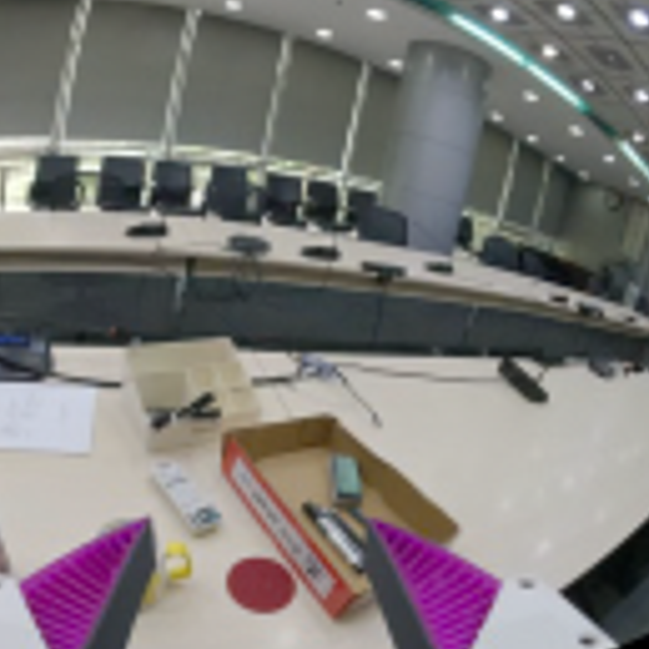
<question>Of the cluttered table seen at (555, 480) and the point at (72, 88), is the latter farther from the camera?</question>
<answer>yes</answer>
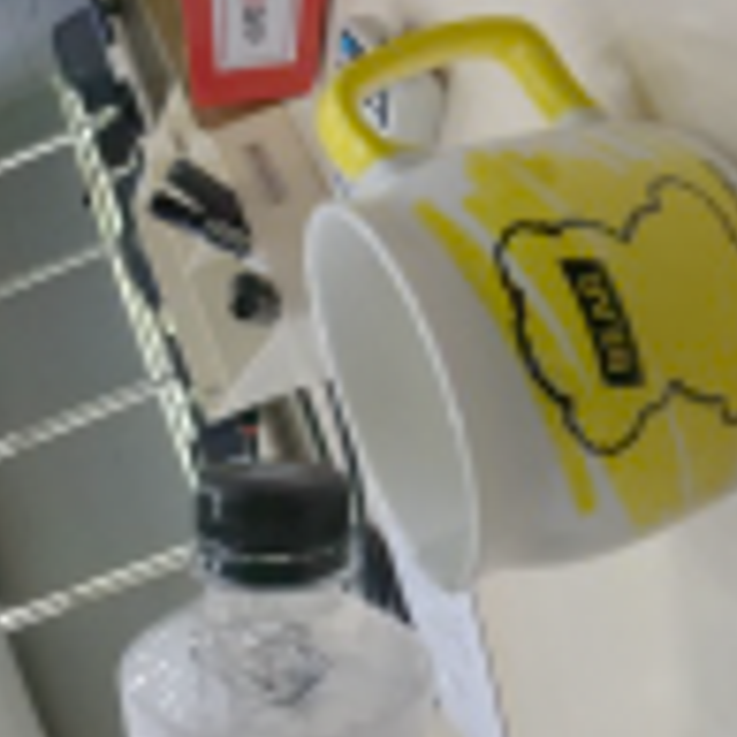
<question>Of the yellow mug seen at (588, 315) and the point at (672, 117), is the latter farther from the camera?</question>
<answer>yes</answer>
